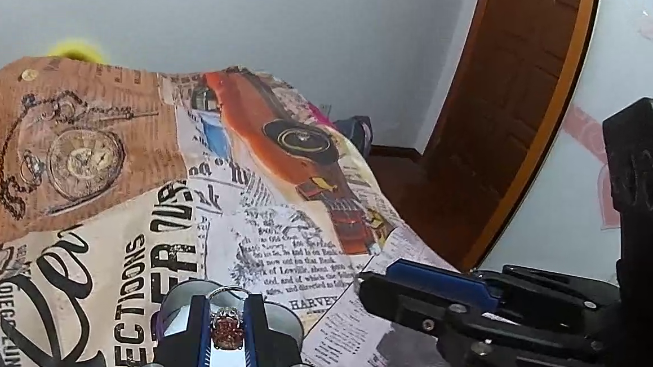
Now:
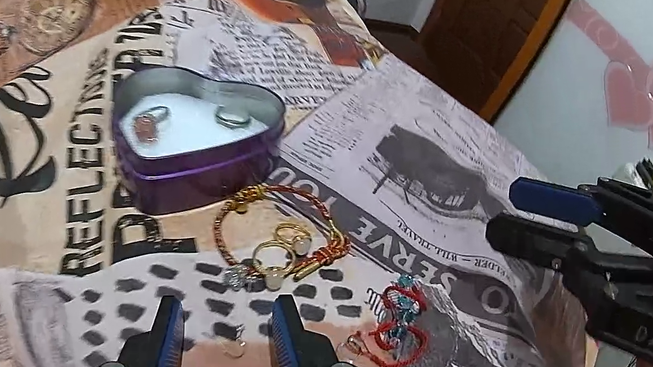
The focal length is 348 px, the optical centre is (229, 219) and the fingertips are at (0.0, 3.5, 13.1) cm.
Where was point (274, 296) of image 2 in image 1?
out of view
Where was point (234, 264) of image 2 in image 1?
out of view
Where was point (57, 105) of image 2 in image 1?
[97, 287]
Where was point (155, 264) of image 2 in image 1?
out of view
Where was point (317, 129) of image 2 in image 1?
[327, 333]
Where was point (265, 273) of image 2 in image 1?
out of view
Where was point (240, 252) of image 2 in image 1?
out of view
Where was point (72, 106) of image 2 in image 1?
[114, 297]
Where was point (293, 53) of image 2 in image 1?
[309, 246]
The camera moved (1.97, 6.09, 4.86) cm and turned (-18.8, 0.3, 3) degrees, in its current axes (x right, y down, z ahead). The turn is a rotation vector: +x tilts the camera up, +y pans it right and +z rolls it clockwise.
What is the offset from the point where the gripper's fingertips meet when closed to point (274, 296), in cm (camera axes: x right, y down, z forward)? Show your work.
In image 1: out of view, so can't triangulate
Depth by eye ≈ 14.4 cm
Right of the camera = (x - centre x) × depth / focal length = (274 - 229) × 14.4 / 348 = 1.9 cm
Down from the camera = (y - centre y) × depth / focal length = (296 - 219) × 14.4 / 348 = 3.2 cm
From the fingertips = (right, down, depth) - fingertips = (1.9, 3.2, 14.4) - (0.0, 3.5, 13.1) = (1.9, -0.3, 1.3) cm
Would the fingertips close on that exact spot? maybe
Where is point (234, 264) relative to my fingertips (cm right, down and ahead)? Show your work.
In image 1: out of view, so can't triangulate
Depth by eye ≈ 15.4 cm
Right of the camera = (x - centre x) × depth / focal length = (234 - 229) × 15.4 / 348 = 0.2 cm
Down from the camera = (y - centre y) × depth / focal length = (264 - 219) × 15.4 / 348 = 2.0 cm
From the fingertips = (right, down, depth) - fingertips = (0.2, 2.0, 15.4) - (0.0, 3.5, 13.1) = (0.2, -1.5, 2.3) cm
Would the fingertips close on that exact spot? no
